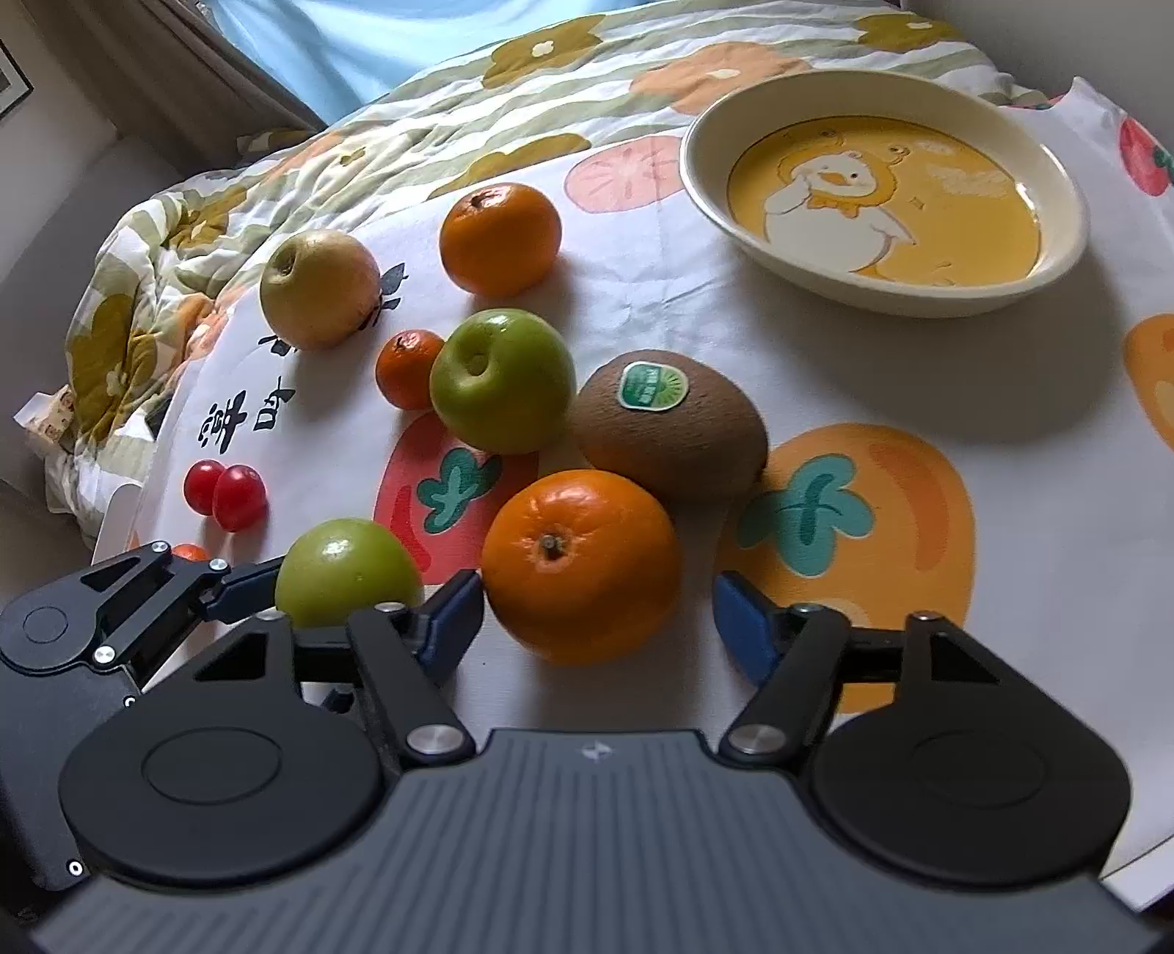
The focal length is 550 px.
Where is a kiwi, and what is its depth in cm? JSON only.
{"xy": [672, 430], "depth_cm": 15.8}
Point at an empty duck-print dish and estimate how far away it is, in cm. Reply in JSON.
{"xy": [881, 294], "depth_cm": 16.2}
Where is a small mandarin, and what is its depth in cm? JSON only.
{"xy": [408, 368], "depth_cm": 22.4}
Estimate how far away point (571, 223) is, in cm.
27.8
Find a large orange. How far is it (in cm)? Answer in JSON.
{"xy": [580, 566], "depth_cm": 13.3}
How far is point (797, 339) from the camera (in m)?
0.200
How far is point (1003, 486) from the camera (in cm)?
14.8
